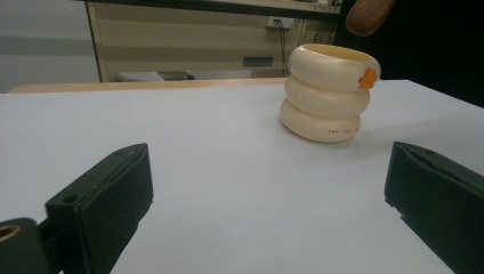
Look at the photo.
**Quick one: is the cream holder at pixel [335, 71] under 21 centimetres wide?**
Yep.

